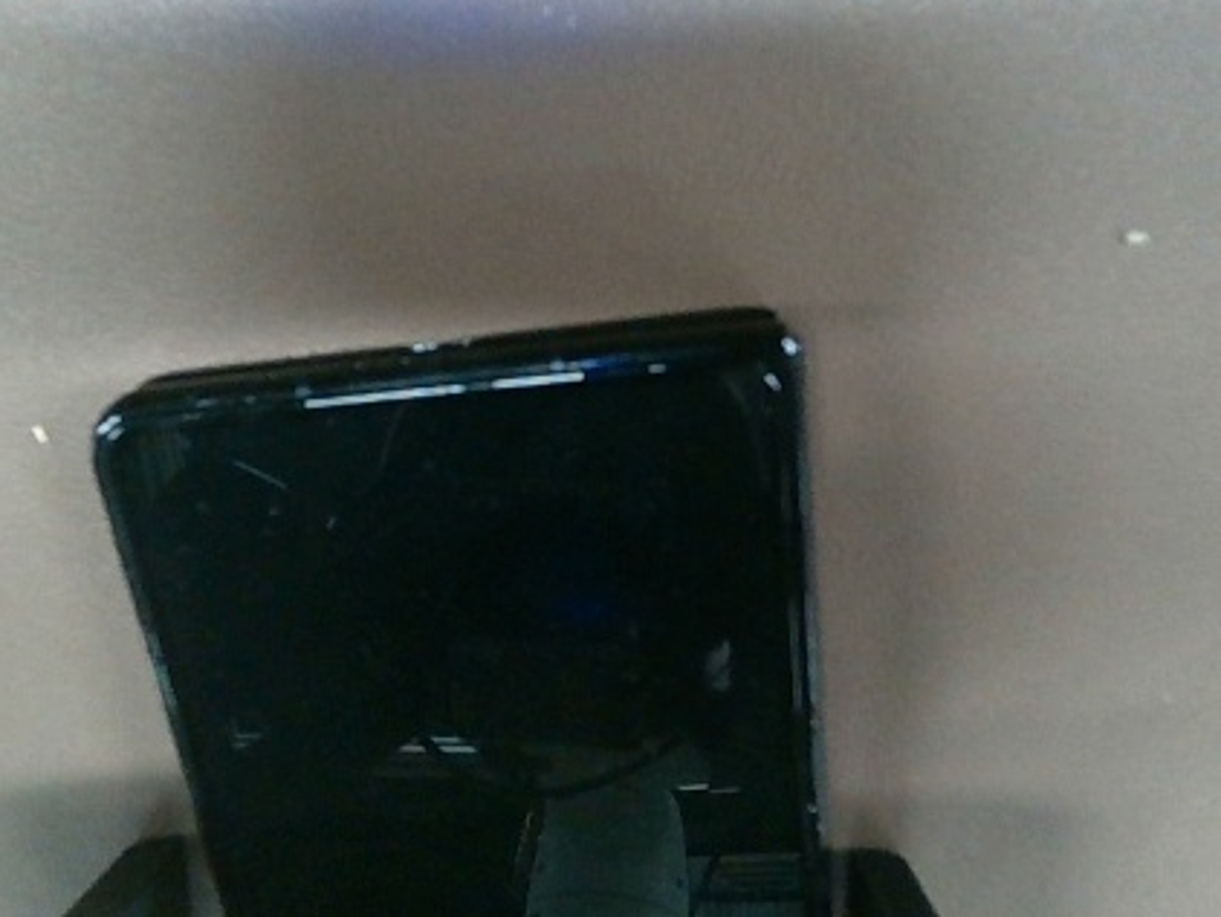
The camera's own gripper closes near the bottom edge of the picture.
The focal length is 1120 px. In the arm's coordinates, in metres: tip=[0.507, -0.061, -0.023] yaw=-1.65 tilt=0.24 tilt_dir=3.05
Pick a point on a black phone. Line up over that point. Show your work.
Black phone: at (484, 733)
Going straight down, the gripper lands at: (529, 880)
Offset right in the image ≈ -0.002 m
Offset up in the image ≈ 0.044 m
Image right, in the arm's axes = (cos(yaw), sin(yaw)) = (cos(-1.65), sin(-1.65)) = (-0.079, -0.997)
Image up, in the arm's axes = (-sin(yaw), cos(yaw)) = (0.997, -0.079)
Move = offset right × image right + offset up × image up = -0.002 × (-0.079, -0.997) + 0.044 × (0.997, -0.079) = (0.044, -0.001) m
New position = tip + move = (0.507, -0.061) + (0.044, -0.001) = (0.551, -0.062) m
Distance to move = √(0.044² + (-0.001)²) = 0.044 m
Lined up before moving (within 0.02 m)? 0.044 ≥ 0.02, so no
